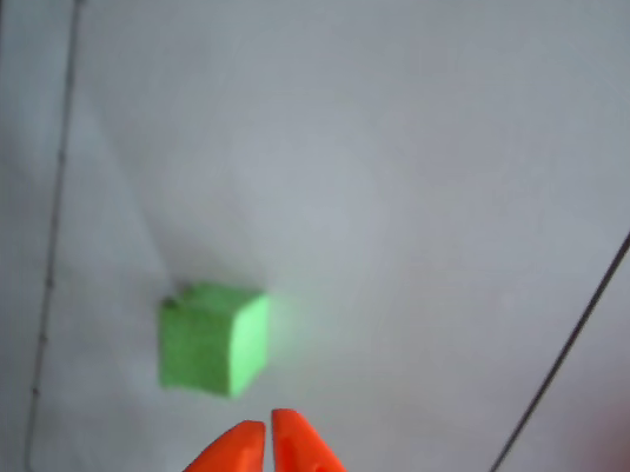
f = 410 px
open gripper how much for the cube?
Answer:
1.9 inches
